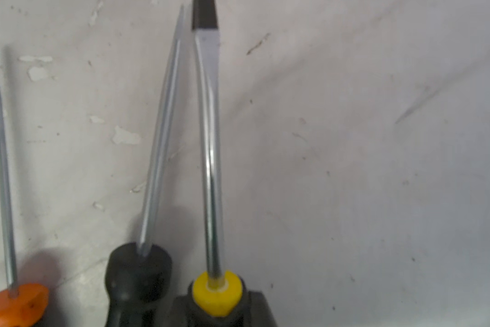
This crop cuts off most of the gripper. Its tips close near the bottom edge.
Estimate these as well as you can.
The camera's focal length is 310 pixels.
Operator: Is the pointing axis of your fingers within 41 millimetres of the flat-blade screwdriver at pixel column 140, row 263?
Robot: Yes
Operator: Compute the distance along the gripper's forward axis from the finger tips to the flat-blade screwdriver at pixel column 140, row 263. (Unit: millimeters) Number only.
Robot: 7
